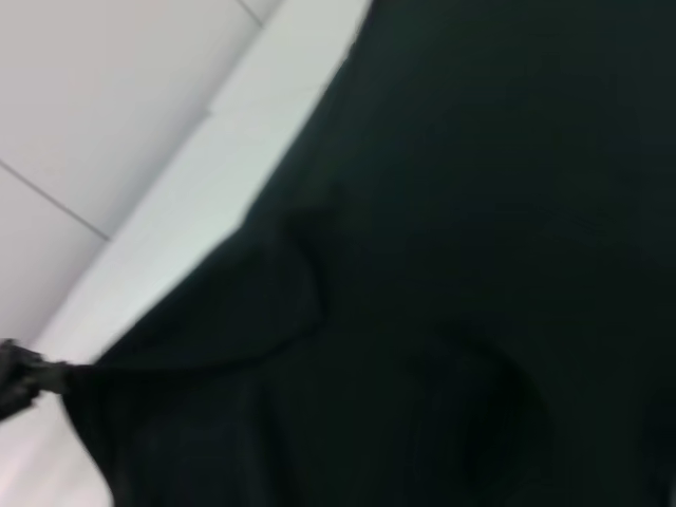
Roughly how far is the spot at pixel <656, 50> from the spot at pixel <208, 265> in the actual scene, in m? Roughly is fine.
0.38 m
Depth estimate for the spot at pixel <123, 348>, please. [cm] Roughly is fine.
58 cm
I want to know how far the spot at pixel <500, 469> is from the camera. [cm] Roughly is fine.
29 cm
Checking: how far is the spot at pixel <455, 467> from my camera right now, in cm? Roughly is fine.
30 cm
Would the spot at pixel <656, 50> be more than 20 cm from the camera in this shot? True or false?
true
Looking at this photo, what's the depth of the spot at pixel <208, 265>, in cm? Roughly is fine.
57 cm
